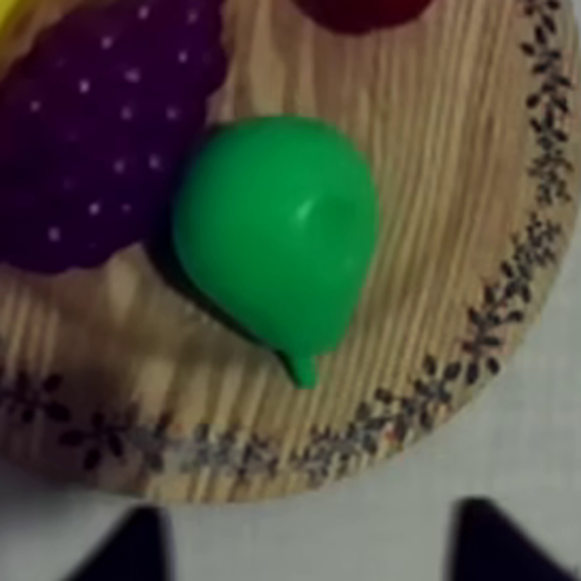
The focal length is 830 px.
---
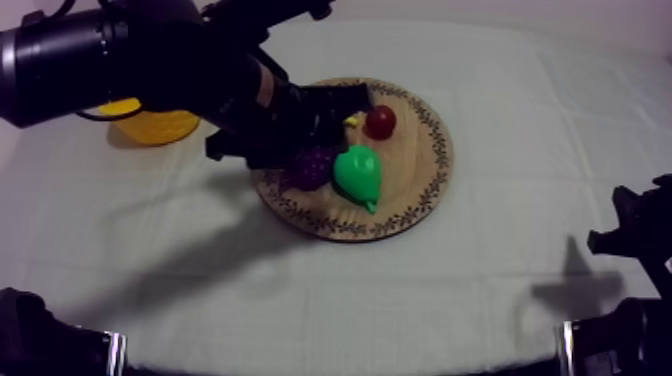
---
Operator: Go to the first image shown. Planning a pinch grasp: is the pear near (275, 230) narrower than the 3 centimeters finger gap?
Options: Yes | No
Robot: No
